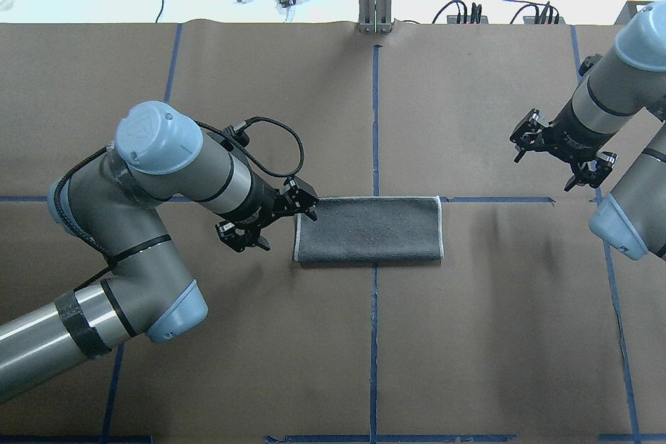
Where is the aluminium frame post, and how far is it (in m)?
(374, 16), 0.990 m
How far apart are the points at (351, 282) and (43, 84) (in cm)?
72.3
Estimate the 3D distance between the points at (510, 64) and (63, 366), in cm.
90.6
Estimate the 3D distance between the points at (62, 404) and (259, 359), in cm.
29.9
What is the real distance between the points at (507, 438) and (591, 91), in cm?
49.8
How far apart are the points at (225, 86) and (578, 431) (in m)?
0.87
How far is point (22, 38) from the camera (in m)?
1.02
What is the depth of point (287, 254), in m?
0.86
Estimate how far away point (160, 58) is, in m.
1.00
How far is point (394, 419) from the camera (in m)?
0.76
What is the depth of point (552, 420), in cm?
76.6
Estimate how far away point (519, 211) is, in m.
0.89
